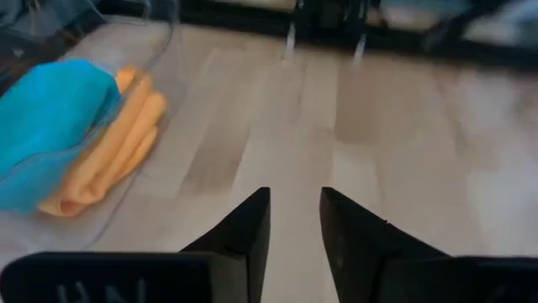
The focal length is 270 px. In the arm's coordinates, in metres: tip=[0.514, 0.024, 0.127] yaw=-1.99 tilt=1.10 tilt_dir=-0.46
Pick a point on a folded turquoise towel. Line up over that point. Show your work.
Folded turquoise towel: at (46, 126)
Going straight down, the gripper lands at: (274, 294)
Error right in the picture ≈ -0.188 m
Error up in the picture ≈ 0.103 m
Picture right, in the arm's axes = (cos(yaw), sin(yaw)) = (cos(-1.99), sin(-1.99)) = (-0.407, -0.913)
Picture up, in the arm's axes = (-sin(yaw), cos(yaw)) = (0.913, -0.407)
Move = error right * picture right + error up * picture up = -0.188 * (-0.407, -0.913) + 0.103 * (0.913, -0.407) = (0.171, 0.130) m
New position = tip + move = (0.514, 0.024) + (0.171, 0.130) = (0.685, 0.154) m
Distance to move = sqrt(0.171^2 + 0.130^2) = 0.215 m
Lined up already (within 0.02 m)? 0.215 >= 0.02, so no
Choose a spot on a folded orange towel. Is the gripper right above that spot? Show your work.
Folded orange towel: at (113, 160)
Going straight down, the gripper lands at: (274, 294)
Error right in the picture ≈ -0.147 m
Error up in the picture ≈ 0.102 m
Picture right, in the arm's axes = (cos(yaw), sin(yaw)) = (cos(-1.99), sin(-1.99)) = (-0.407, -0.913)
Picture up, in the arm's axes = (-sin(yaw), cos(yaw)) = (0.913, -0.407)
Move = error right * picture right + error up * picture up = -0.147 * (-0.407, -0.913) + 0.102 * (0.913, -0.407) = (0.153, 0.093) m
New position = tip + move = (0.514, 0.024) + (0.153, 0.093) = (0.667, 0.117) m
Distance to move = sqrt(0.153^2 + 0.093^2) = 0.179 m
Lined up (within 0.02 m)? 0.179 >= 0.02, so no
